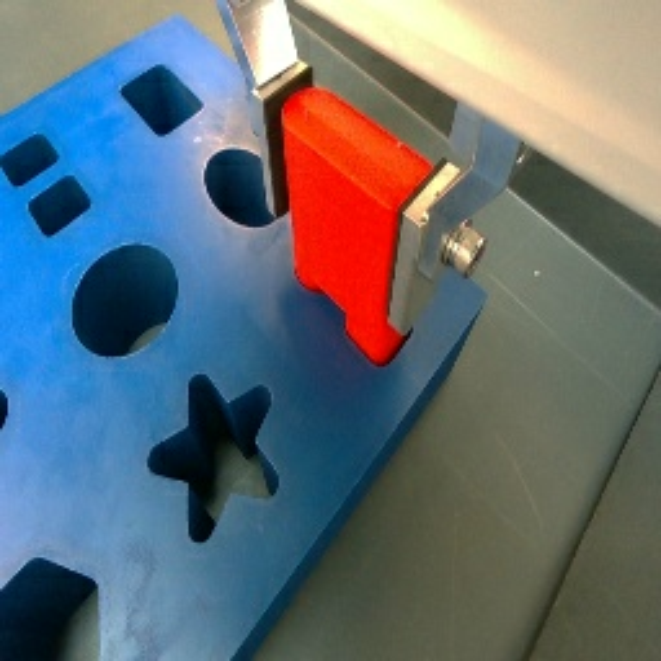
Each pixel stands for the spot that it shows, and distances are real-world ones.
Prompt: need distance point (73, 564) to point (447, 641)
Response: 14.6 centimetres

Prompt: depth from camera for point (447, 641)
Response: 17.0 centimetres

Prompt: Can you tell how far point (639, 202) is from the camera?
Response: 6.4 centimetres

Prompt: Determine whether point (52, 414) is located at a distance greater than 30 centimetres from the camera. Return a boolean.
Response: false

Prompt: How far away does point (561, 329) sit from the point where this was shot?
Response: 23.3 centimetres

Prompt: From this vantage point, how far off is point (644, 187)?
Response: 6.2 centimetres

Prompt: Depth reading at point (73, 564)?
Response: 12.8 centimetres

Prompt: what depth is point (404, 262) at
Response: 11.7 centimetres

